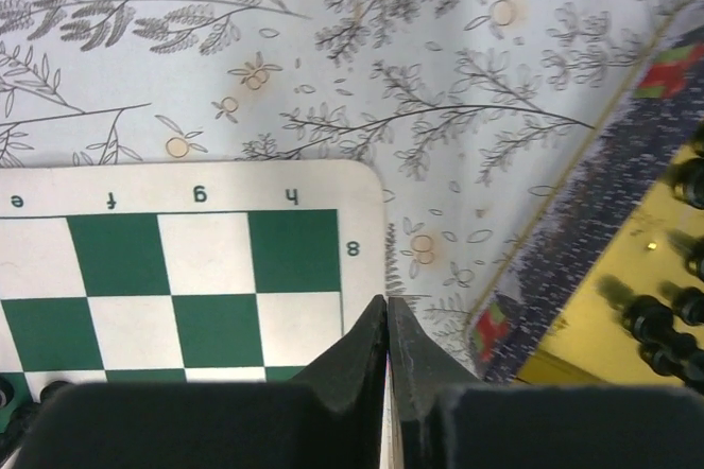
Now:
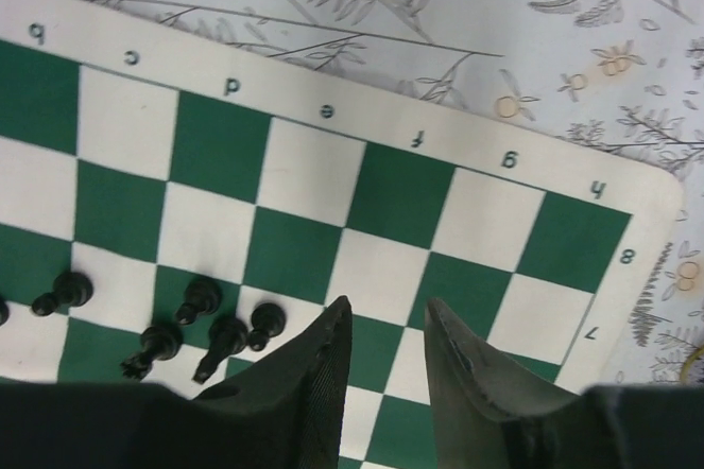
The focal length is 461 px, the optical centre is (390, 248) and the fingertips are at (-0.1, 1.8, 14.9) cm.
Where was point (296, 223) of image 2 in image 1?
[43, 305]
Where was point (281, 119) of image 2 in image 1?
out of view
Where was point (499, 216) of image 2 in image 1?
[217, 247]
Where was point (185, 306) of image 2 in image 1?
out of view
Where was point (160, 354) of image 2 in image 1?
out of view
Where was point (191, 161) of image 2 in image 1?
out of view
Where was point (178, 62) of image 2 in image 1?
out of view
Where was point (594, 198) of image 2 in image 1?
[293, 205]
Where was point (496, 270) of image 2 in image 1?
[238, 295]
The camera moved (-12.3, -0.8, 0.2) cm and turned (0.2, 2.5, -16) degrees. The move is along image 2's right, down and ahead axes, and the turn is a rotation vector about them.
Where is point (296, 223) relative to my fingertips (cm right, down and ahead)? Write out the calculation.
In image 1: (43, 305)
Lens distortion: small
Without the rotation = (43, 305) rotated by (-0.2, -2.5, 16) degrees = (8, 204)
Disparity in x = 8 - 296 = -288 px
Pixels from centre = 8 - 390 = -382 px
Depth = (focal length · move right - pixels from centre · move ahead) / disparity = (461 · (-12.3) - (-382) · 0.2) / (-288) = (-5670.3 - (-76.4)) / (-288) = -5593.9 / (-288) = 19.4 cm
Right of the camera = (x - centre x) · depth / focal length = (296 - 390) · 19.4 / 461 = -4.0 cm
Down from the camera = (y - centre y) · depth / focal length = (223 - 248) · 19.4 / 461 = -1.1 cm
From the fingertips = (right, down, depth) - fingertips = (-4.0, -1.1, 19.4) - (-0.1, 1.8, 14.9) = (-3.9, -2.9, 4.5) cm
Between the fingers? no
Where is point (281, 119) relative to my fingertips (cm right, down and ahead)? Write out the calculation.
In image 1: out of view, so can't triangulate
Depth by eye ≈ 17.7 cm
Right of the camera = (x - centre x) · depth / focal length = (281 - 390) · 17.7 / 461 = -4.2 cm
Down from the camera = (y - centre y) · depth / focal length = (119 - 248) · 17.7 / 461 = -5.0 cm
From the fingertips = (right, down, depth) - fingertips = (-4.2, -5.0, 17.7) - (-0.1, 1.8, 14.9) = (-4.1, -6.8, 2.8) cm
Between the fingers? no
